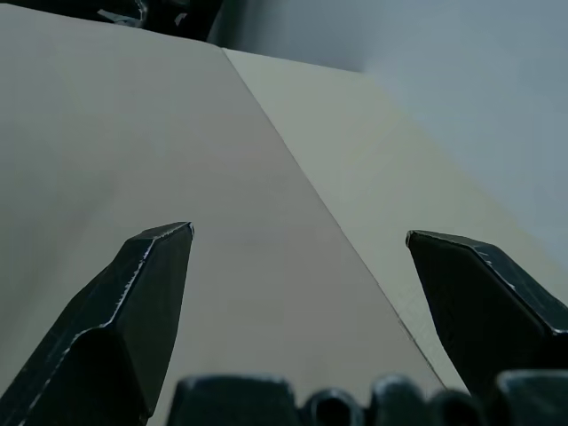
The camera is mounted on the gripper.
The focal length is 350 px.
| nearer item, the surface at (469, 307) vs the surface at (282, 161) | the surface at (469, 307) |
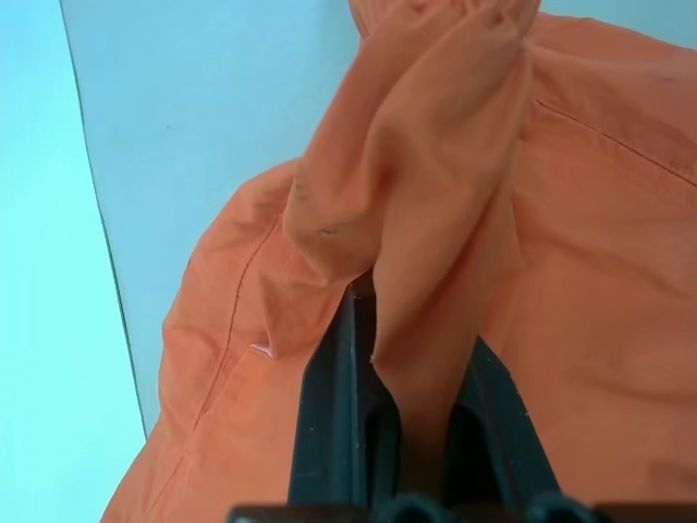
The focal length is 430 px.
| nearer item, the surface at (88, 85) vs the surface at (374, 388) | the surface at (374, 388) |
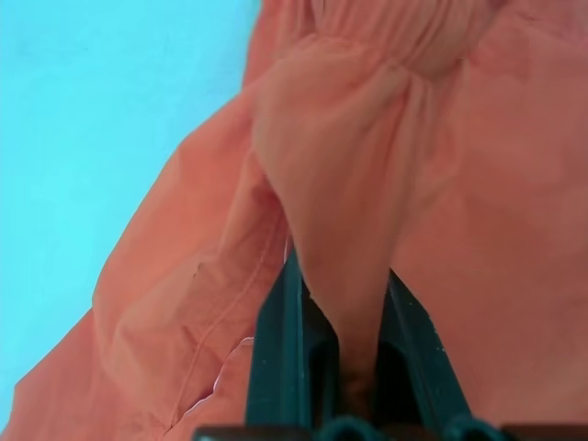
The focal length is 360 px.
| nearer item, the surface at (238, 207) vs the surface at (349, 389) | the surface at (349, 389) |
